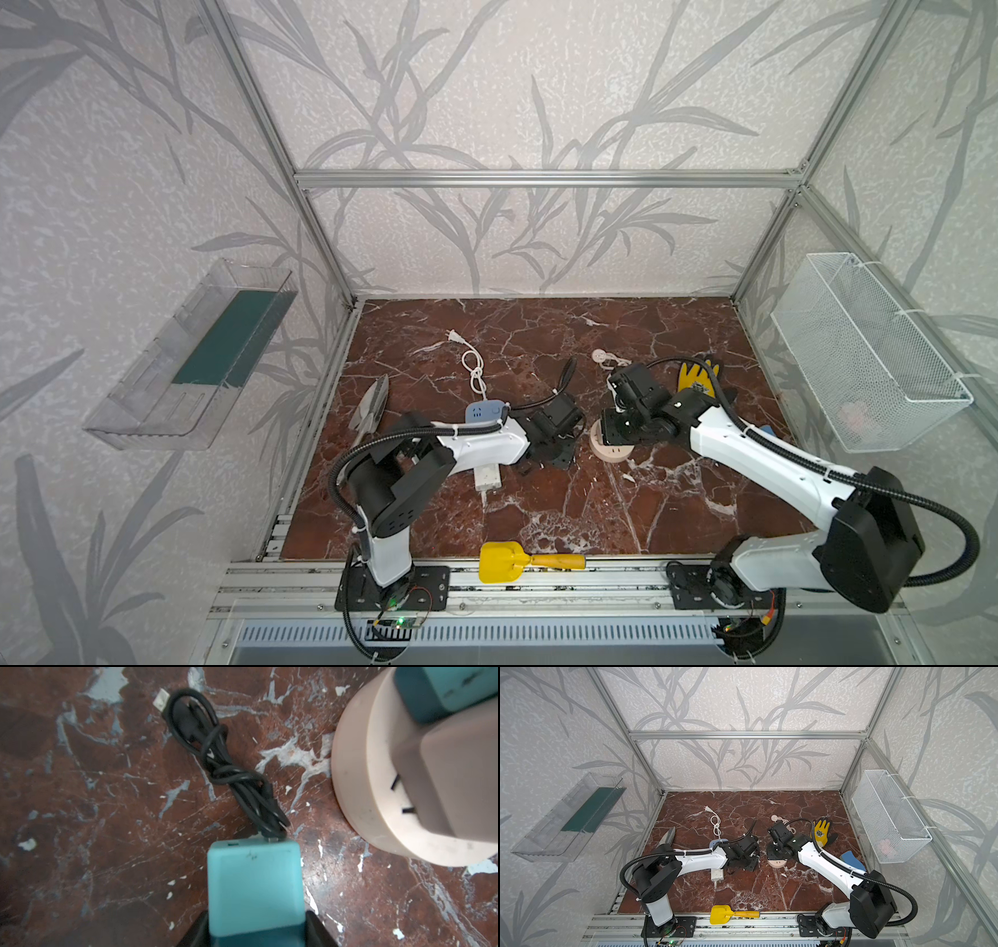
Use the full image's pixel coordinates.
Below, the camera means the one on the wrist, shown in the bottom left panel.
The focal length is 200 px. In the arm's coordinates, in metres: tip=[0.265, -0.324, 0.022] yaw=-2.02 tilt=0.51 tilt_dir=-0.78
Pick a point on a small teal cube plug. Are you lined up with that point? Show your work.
Small teal cube plug: at (253, 886)
Where the gripper would land: (257, 922)
Error right in the picture ≈ -0.004 m
Error up in the picture ≈ 0.022 m
Picture right, in the arm's axes = (cos(yaw), sin(yaw)) = (cos(-2.02), sin(-2.02)) = (-0.434, -0.901)
Picture up, in the arm's axes = (-sin(yaw), cos(yaw)) = (0.901, -0.434)
Move = error right × picture right + error up × picture up = -0.004 × (-0.434, -0.901) + 0.022 × (0.901, -0.434) = (0.022, -0.006) m
Goal = tip + move = (0.265, -0.324) + (0.022, -0.006) = (0.287, -0.330) m
Length of the move = √(0.022² + (-0.006)²) = 0.023 m
Lined up (within 0.02 m)? 0.023 ≥ 0.02, so no
